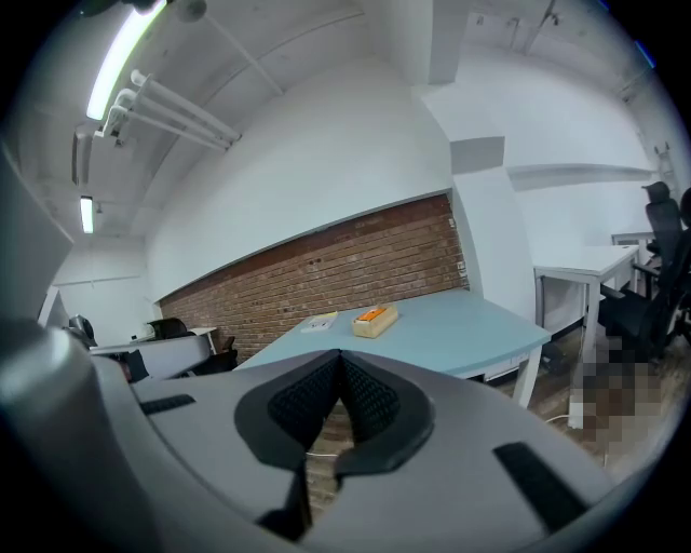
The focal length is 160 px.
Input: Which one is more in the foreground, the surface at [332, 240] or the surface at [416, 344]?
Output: surface at [416, 344]
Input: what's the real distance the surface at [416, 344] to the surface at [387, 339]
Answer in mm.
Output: 131
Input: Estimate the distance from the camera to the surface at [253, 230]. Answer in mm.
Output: 1323
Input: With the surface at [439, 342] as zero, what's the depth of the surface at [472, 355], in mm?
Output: -126
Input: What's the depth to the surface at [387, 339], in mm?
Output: 638
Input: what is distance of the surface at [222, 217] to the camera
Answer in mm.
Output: 1439
